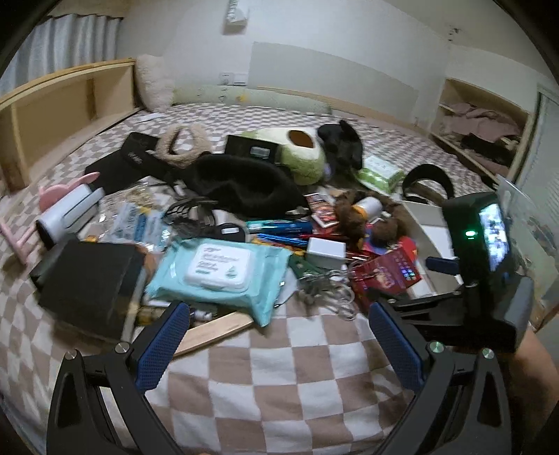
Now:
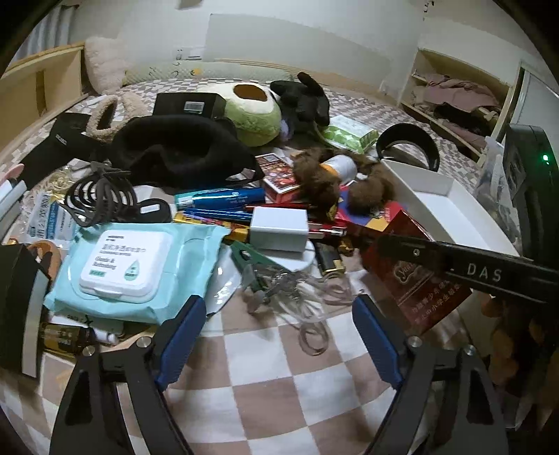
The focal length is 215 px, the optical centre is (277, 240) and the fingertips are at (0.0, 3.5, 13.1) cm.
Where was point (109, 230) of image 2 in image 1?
[205, 243]
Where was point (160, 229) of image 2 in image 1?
[244, 247]
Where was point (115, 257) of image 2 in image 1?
[215, 262]
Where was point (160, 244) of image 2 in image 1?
[248, 257]
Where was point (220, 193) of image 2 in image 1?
[282, 224]
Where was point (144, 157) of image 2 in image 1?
[219, 189]
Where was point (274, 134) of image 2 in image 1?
[319, 176]
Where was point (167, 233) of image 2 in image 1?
[250, 250]
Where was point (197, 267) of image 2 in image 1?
[272, 273]
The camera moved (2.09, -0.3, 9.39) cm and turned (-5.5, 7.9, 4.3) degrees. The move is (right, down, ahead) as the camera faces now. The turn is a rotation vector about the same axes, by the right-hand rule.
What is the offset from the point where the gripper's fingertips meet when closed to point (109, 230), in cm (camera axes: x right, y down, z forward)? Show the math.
Same point in image 1: (205, 243)
Lens distortion: too large to triangulate
Depth by eye ≈ 13.9 cm
Right of the camera ≈ -14.0 cm
Down from the camera ≈ -0.8 cm
From the fingertips = (right, down, depth) − fingertips = (-14.0, -0.8, 13.9) − (0.0, 3.5, 13.1) = (-14.0, -4.3, 0.8) cm
Between the fingers? no
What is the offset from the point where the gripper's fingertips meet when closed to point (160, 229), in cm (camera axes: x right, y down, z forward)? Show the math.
Same point in image 1: (244, 247)
Lens distortion: too large to triangulate
Depth by eye ≈ 15.3 cm
Right of the camera ≈ -9.3 cm
Down from the camera ≈ -0.8 cm
From the fingertips = (right, down, depth) − fingertips = (-9.3, -0.8, 15.3) − (0.0, 3.5, 13.1) = (-9.3, -4.3, 2.2) cm
Between the fingers? no
